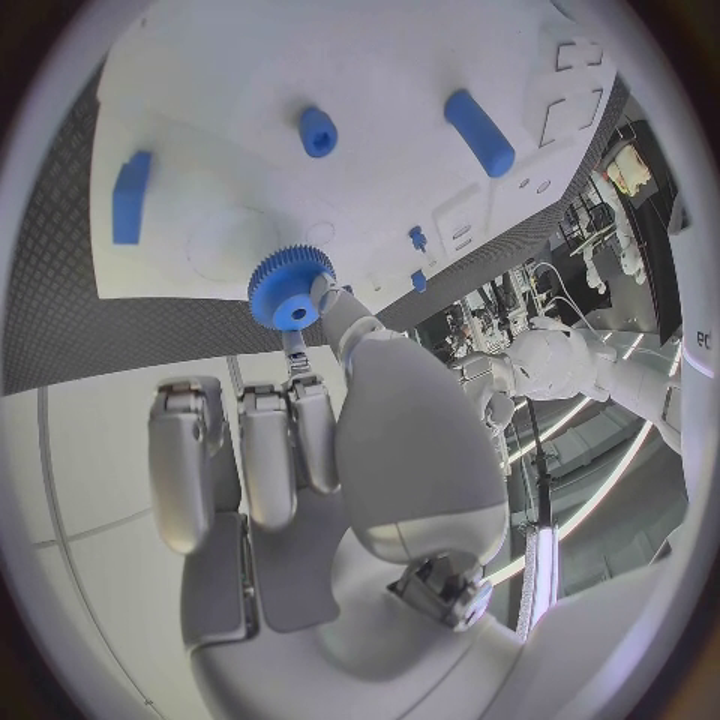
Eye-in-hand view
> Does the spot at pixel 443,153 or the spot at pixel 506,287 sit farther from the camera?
the spot at pixel 506,287
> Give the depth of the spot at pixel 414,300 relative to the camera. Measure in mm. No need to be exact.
445 mm
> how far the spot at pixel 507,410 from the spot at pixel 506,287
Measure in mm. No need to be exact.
620 mm
